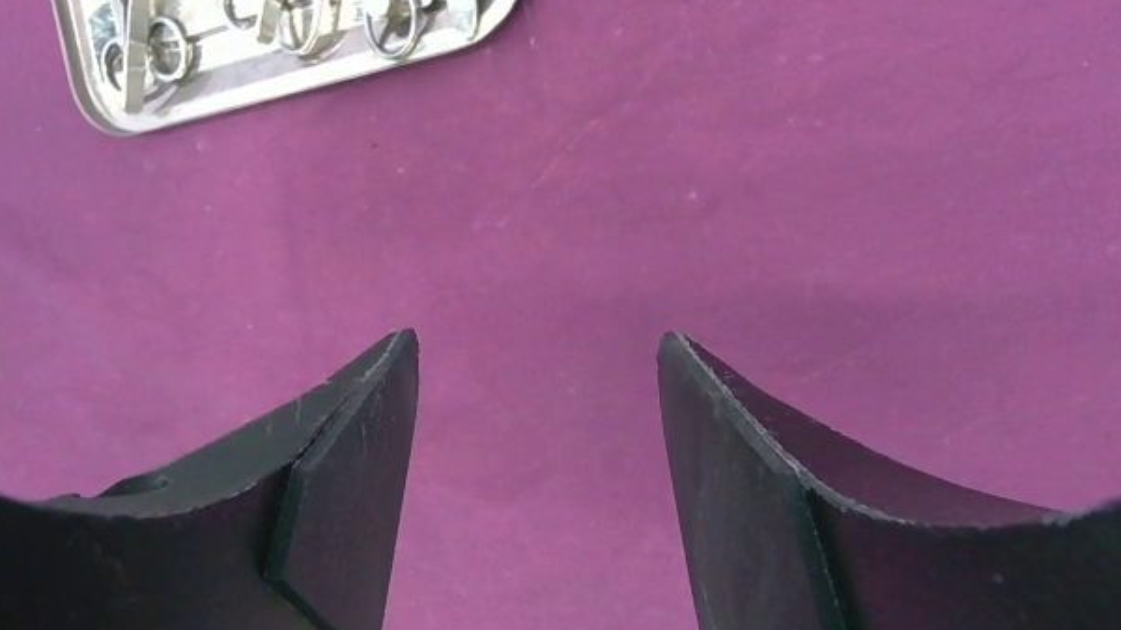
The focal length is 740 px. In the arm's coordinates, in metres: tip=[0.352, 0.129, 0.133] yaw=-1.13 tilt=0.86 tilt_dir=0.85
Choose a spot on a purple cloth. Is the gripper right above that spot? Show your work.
Purple cloth: pixel (793, 111)
Where the gripper would land: (680, 280)
Error right in the image ≈ 0.035 m
Error up in the image ≈ 0.056 m
Image right, in the arm's axes = (cos(yaw), sin(yaw)) = (cos(-1.13), sin(-1.13)) = (0.427, -0.904)
Image up, in the arm's axes = (-sin(yaw), cos(yaw)) = (0.904, 0.427)
Move = error right * image right + error up * image up = 0.035 * (0.427, -0.904) + 0.056 * (0.904, 0.427) = (0.066, -0.008) m
New position = tip + move = (0.352, 0.129) + (0.066, -0.008) = (0.418, 0.121) m
Distance to move = sqrt(0.066^2 + (-0.008)^2) = 0.066 m
Lined up (within 0.02 m)? 0.066 >= 0.02, so no
